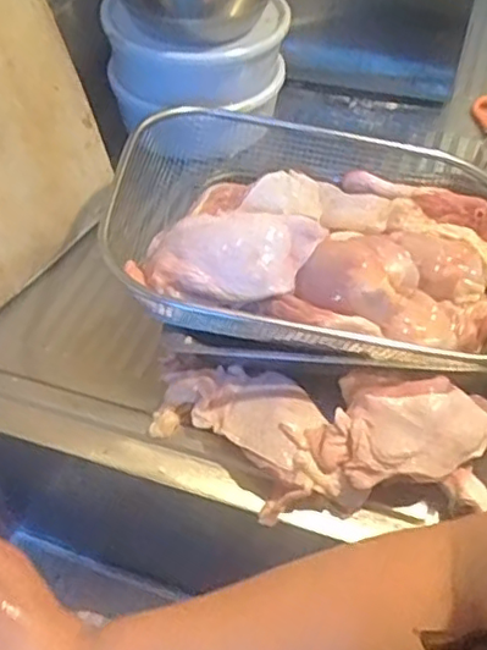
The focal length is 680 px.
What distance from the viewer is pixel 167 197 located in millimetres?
684

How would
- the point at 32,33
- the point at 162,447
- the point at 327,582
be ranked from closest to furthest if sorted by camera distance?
the point at 327,582, the point at 162,447, the point at 32,33

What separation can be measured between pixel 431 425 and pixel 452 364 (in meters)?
0.062

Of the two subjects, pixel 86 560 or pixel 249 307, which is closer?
pixel 249 307

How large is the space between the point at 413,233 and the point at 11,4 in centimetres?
40.7

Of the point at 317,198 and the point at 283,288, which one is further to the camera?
the point at 317,198

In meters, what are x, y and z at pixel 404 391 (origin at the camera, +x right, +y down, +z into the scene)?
(0.122, 0.051, 0.522)

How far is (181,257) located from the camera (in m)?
0.541

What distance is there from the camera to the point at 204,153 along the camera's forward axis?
69.8 cm

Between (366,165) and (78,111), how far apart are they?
298 mm

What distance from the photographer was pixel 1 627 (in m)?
0.320

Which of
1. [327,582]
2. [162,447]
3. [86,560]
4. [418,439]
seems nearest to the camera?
[327,582]

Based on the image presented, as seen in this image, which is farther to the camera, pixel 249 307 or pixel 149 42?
pixel 149 42

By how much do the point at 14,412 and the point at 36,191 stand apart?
0.219 m

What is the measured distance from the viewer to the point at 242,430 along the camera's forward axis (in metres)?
0.542

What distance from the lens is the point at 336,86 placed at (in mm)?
928

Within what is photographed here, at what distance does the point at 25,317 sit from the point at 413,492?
1.289 feet

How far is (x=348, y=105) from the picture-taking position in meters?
0.914

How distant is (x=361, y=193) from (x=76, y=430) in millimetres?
357

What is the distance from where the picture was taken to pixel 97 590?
2.262 ft

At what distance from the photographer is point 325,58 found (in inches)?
37.51

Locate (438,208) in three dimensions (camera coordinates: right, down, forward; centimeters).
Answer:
(18.6, -11.1, 65.7)

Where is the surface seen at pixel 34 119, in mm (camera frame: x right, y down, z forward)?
(-197, -194, 641)
